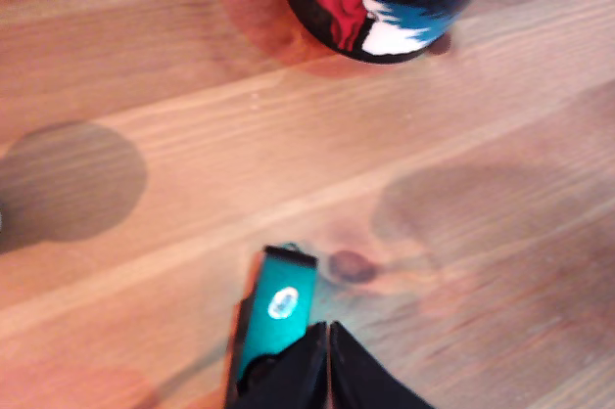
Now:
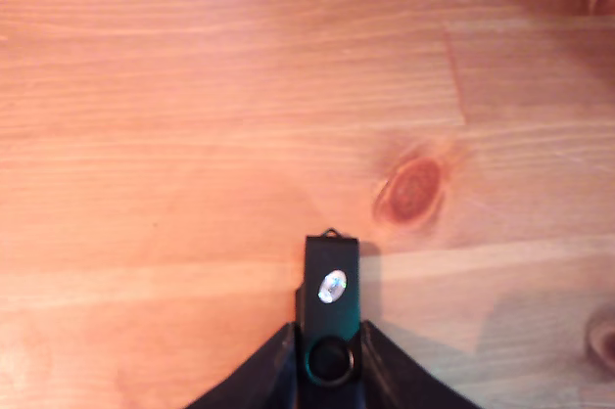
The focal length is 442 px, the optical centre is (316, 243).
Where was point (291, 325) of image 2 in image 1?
on the gripper
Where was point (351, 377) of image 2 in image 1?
moved
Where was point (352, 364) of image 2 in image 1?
moved
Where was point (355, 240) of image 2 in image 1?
moved
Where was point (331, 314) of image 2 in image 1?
moved
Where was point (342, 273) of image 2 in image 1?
moved
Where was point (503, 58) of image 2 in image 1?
out of view
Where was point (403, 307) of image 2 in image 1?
out of view
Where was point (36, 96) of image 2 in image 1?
out of view
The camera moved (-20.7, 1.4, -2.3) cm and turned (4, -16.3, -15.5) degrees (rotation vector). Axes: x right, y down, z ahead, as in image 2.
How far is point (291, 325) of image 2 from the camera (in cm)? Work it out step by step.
Match in image 1: it moves with the camera, so can't triangulate
Estimated depth ≈ 12.8 cm
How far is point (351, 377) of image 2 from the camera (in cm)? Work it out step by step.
Match in image 1: it moved, so can't triangulate
Estimated depth ≈ 12.6 cm
